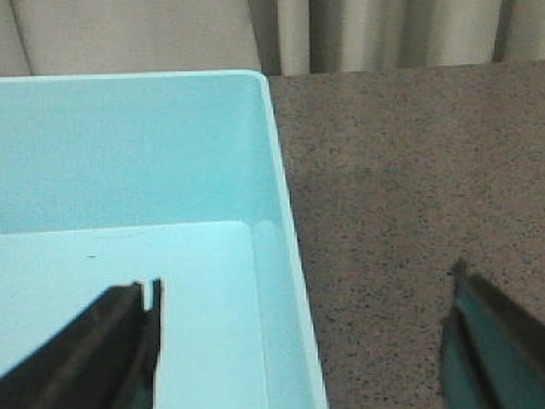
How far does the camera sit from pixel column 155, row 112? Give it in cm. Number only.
40.6

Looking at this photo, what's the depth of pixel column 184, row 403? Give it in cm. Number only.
34.6

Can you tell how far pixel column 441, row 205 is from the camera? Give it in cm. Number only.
47.2

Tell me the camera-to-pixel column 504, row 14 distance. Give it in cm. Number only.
64.3

